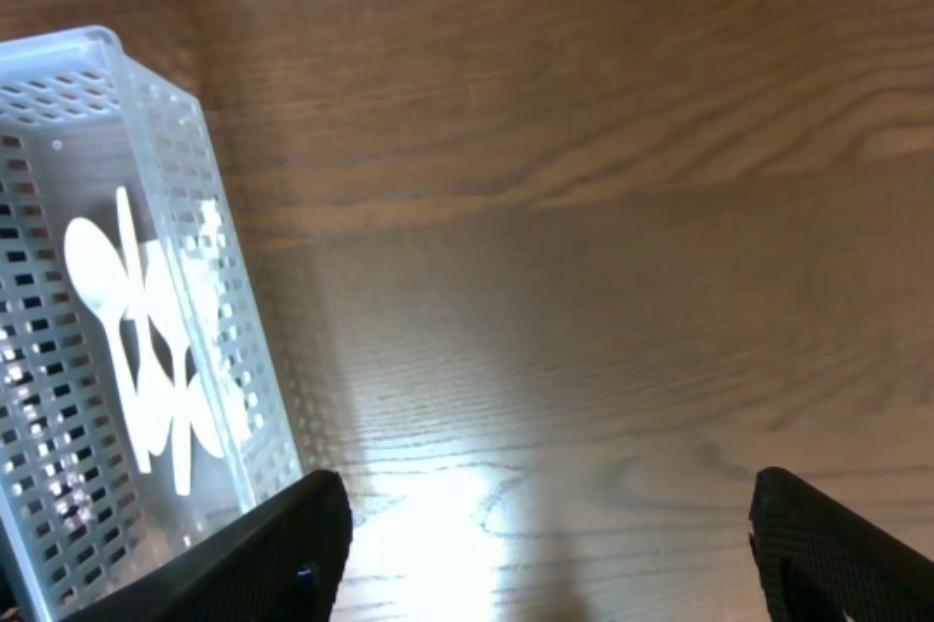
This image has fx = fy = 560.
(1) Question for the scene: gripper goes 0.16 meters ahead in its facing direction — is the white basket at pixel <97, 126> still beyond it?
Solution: yes
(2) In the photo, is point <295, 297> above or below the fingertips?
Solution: In the photo, point <295, 297> is above the fingertips.
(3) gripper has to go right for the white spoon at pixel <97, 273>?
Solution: no
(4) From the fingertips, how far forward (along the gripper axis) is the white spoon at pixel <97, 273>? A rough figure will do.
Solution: That'd be 10 inches.
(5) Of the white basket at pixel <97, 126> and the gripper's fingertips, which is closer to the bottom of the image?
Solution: The gripper's fingertips are closer to the bottom edge than the white basket at pixel <97, 126>.
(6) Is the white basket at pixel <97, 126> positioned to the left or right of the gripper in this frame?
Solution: I'm going with left.
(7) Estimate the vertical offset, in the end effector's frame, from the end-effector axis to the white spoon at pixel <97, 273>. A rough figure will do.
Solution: The gripper should go 2 inches down.
